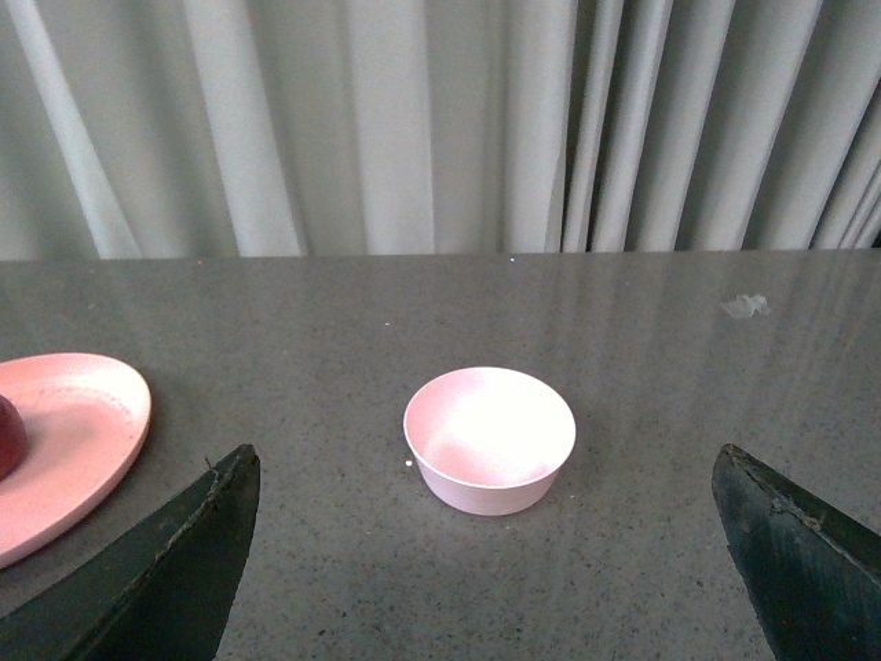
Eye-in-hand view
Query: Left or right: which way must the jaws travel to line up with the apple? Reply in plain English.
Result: Pretty sure it's left.
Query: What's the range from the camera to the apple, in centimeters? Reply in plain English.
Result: The depth is 40.4 centimeters.
